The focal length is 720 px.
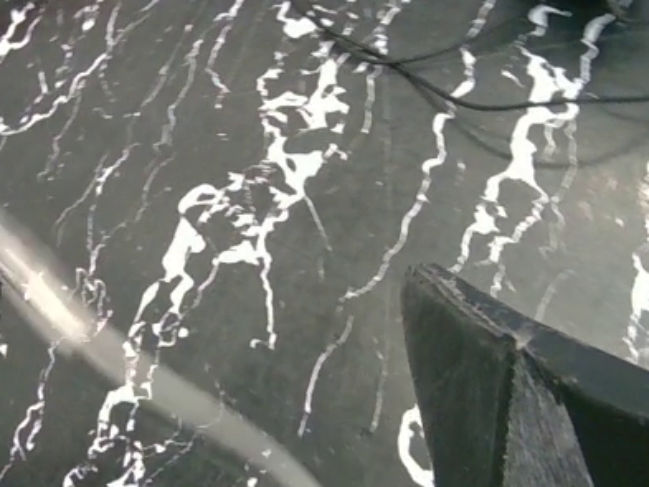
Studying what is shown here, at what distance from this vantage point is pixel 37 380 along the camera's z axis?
0.34 m

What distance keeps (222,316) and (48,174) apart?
0.14 meters

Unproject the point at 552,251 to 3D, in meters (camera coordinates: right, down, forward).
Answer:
(0.092, 0.003, 0.307)

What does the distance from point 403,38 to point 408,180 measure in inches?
3.07

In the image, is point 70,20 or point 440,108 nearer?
point 440,108

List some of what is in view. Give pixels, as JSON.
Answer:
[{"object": "cord", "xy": [78, 317]}]

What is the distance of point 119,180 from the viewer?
36.7 centimetres

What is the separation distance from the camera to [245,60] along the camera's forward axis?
37.6 cm

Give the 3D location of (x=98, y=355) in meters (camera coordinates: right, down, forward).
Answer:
(-0.108, 0.053, 0.335)

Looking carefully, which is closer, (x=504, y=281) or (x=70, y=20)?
(x=504, y=281)

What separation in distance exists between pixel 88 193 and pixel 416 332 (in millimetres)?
271

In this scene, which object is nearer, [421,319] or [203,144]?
[421,319]

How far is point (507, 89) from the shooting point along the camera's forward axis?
33.6 cm

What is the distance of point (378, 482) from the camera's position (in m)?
0.29

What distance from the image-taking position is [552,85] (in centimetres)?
33.2

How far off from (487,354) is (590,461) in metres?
0.03

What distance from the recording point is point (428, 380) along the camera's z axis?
0.452ft

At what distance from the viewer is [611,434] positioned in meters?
0.07
